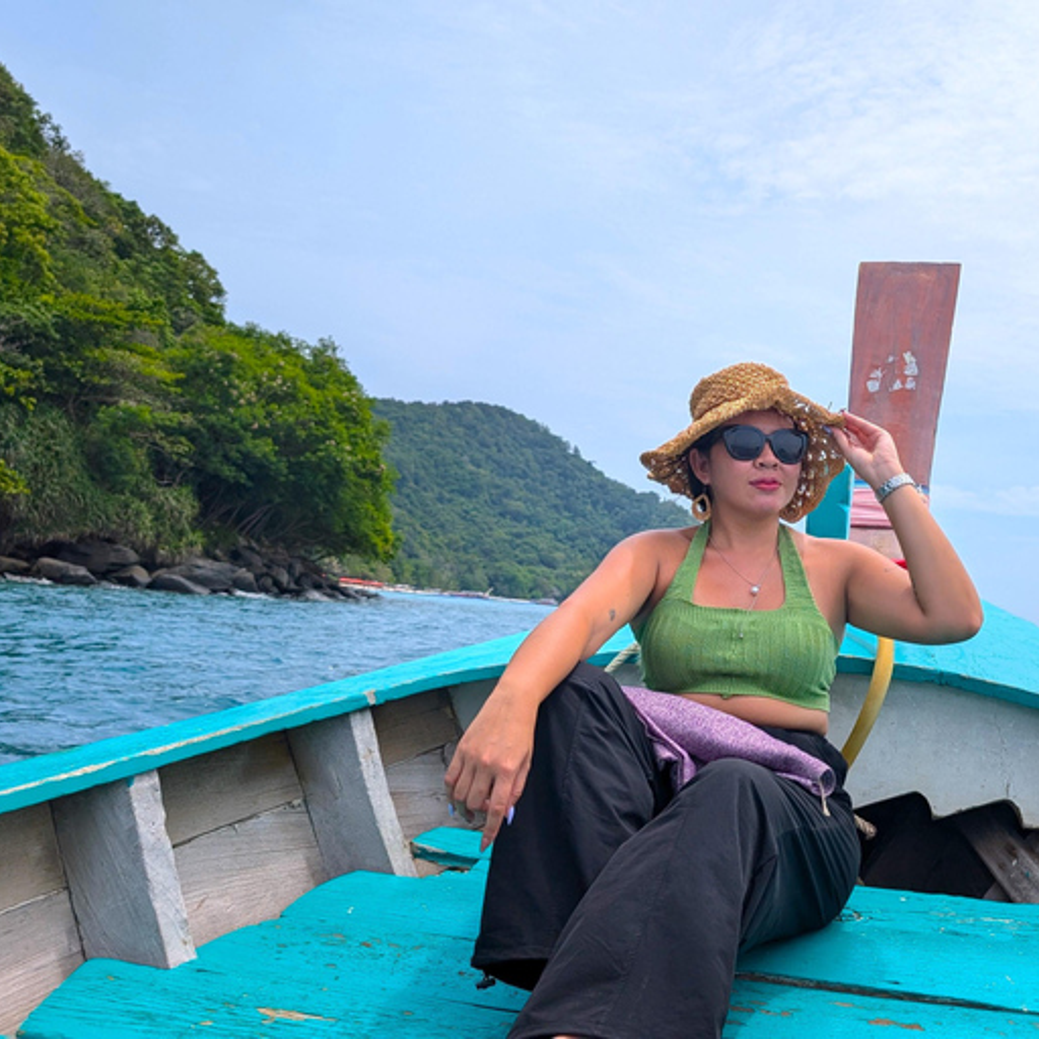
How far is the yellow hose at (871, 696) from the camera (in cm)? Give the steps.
Opposite edges: (891, 639), (848, 767)
Actual size ≈ 29.2 cm
Size in pixels = √((891 − 848)² + (767 − 639)²) = 135 px
Focal length ≈ 1040 px
Distance from the camera = focal length × actual size / size in pixels = 1040 × 29.2 / 135 = 224.9 cm
